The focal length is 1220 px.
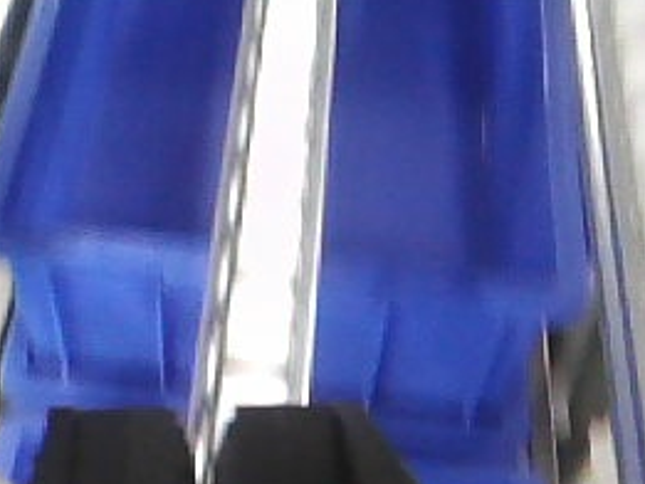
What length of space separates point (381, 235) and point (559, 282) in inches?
8.09

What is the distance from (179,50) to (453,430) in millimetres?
364

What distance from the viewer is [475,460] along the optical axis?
2.663 feet

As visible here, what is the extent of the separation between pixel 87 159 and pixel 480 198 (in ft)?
0.948

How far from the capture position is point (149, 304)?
0.728m

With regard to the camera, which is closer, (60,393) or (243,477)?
(243,477)

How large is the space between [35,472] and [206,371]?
32.4cm

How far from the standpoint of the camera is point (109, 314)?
2.430 ft

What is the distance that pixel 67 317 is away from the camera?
2.452 feet

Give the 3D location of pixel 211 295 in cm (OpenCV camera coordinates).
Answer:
(-3.9, 1.9, 43.1)

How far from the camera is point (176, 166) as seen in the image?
0.880 meters

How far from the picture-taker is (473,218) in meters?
0.900

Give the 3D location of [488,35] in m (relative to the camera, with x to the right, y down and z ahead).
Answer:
(0.135, -0.169, 1.011)

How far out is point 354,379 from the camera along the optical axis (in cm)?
77.6

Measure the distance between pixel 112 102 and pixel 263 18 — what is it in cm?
42.3

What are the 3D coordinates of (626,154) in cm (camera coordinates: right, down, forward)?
(11.4, -3.4, 47.7)

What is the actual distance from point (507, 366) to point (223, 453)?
671 millimetres

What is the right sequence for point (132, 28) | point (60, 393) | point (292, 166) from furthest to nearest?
point (132, 28) > point (60, 393) > point (292, 166)

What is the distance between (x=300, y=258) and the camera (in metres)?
0.432

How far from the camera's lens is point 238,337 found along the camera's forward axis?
0.412 metres

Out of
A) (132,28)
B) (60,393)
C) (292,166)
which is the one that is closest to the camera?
(292,166)

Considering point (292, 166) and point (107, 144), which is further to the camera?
point (107, 144)

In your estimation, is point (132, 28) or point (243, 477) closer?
point (243, 477)
